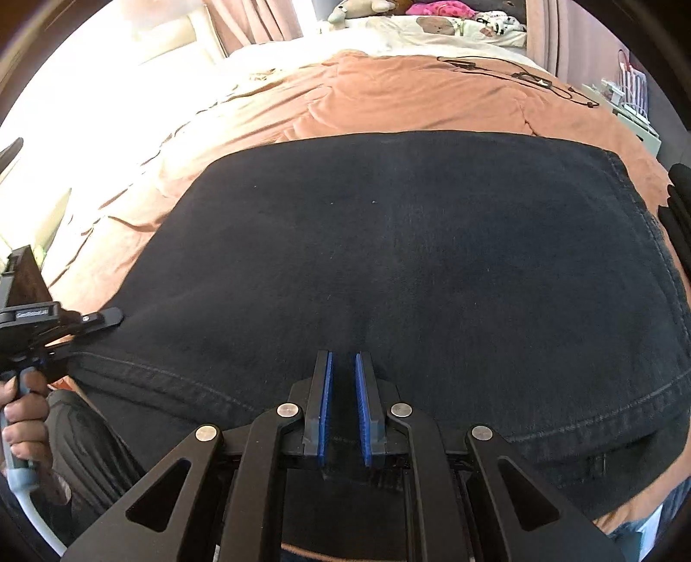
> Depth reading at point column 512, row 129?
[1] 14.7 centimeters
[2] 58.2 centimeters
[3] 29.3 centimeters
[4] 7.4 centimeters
[3]
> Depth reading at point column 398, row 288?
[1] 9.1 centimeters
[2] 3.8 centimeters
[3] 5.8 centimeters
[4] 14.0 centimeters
[4]
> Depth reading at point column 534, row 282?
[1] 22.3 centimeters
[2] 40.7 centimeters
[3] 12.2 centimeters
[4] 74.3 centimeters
[3]
